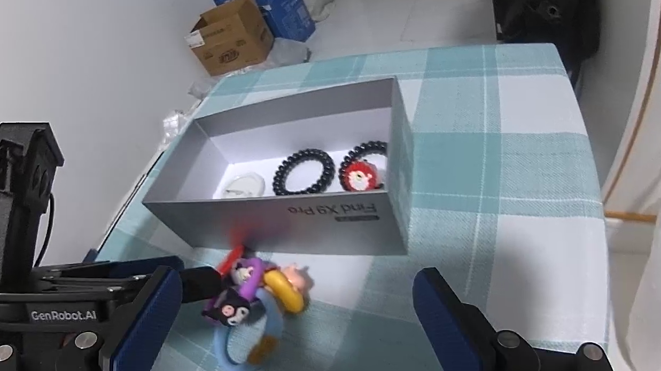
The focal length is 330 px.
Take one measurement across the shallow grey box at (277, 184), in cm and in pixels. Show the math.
Physical span ~ 11.5 cm
Edge pixels: (277, 97), (277, 251)
Span in the image = 251 - 97 = 154 px
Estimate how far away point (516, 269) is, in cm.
14.9
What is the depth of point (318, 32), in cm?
147.1
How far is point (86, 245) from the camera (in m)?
0.942
